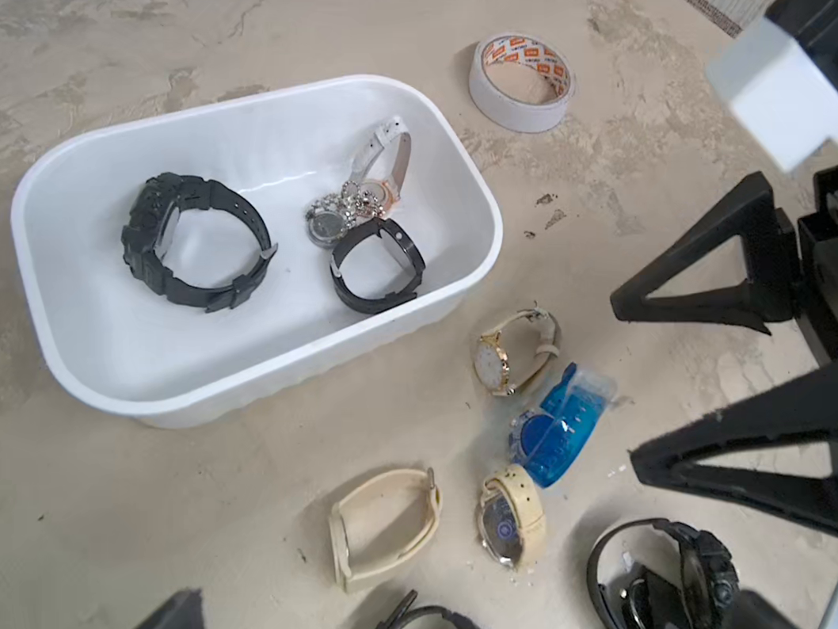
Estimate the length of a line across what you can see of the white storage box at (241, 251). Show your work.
Physical span ≈ 23.9 cm
Edges: (30, 309), (485, 185)
Span in pixels = √((485 - 30)² + (309 - 185)²) = 472 px
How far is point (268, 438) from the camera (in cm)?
30.0
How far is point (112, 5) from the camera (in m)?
0.416
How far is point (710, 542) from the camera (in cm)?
28.1
